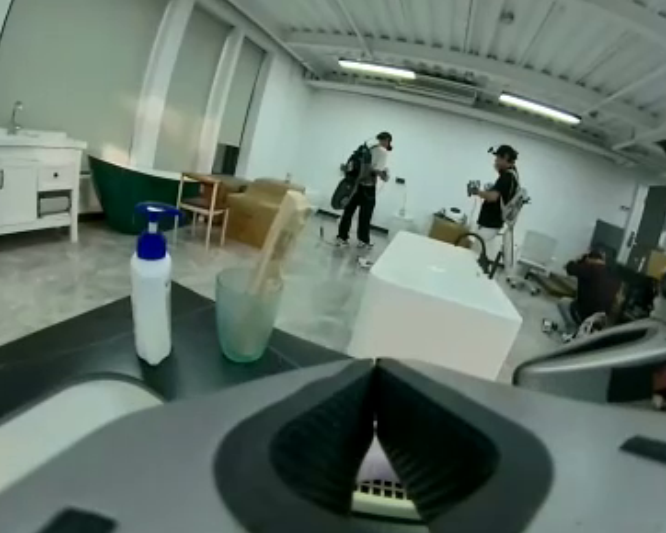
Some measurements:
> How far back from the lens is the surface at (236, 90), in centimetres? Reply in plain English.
Seen from the camera, the surface at (236, 90) lies at a depth of 332.8 cm.
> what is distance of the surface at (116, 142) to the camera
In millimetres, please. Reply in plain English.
The distance between the lens and the surface at (116, 142) is 2251 mm.
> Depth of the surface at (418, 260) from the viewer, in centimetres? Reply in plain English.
From where the picture was taken, the surface at (418, 260) is about 160.8 cm away.
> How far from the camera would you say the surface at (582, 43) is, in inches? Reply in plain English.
From the lens, the surface at (582, 43) is about 57.2 in away.
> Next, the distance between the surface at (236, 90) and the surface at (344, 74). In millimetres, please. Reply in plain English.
From the surface at (236, 90) to the surface at (344, 74) it is 1867 mm.
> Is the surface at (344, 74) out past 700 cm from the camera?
Nope
